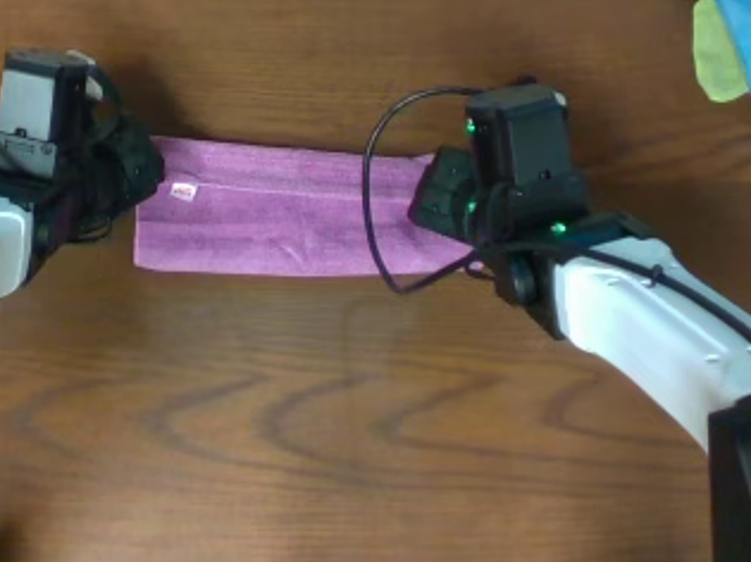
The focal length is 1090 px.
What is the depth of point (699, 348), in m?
0.519
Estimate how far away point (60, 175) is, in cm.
76.3
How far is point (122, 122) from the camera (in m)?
0.826
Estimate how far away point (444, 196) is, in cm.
81.7
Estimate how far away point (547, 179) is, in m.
0.691
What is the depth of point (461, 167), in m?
0.812
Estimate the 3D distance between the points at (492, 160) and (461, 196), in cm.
9.6
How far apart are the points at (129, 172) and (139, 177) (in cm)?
0.9
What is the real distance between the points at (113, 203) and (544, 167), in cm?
32.7
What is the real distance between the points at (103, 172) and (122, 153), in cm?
3.0
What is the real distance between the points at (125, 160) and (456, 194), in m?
0.252
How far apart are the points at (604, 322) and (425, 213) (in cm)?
23.7
